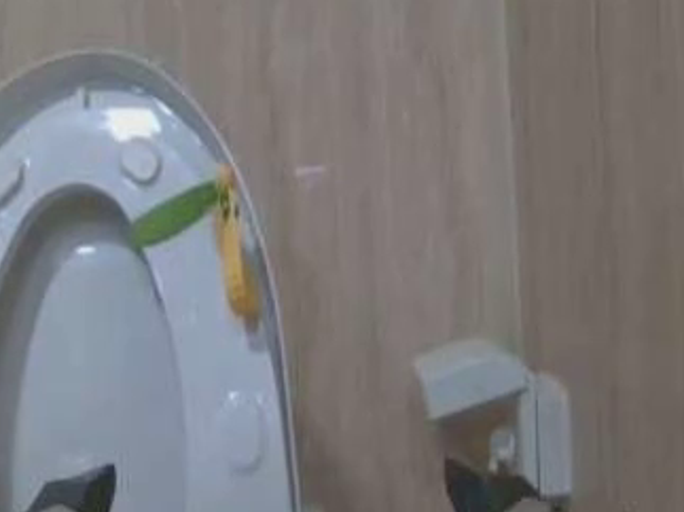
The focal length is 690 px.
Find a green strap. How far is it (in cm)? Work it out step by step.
Location: (172, 216)
Edges: (134, 238), (217, 191)
Span in pixels = √((217 - 134)² + (238 - 191)²) = 95 px
Real span ≈ 8.1 cm
Distance from the camera = focal length × real span / span in pixels = 690 × 8.1 / 95 = 58.8 cm
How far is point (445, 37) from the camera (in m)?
0.881
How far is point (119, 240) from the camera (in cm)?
64.9
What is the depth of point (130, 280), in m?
0.644
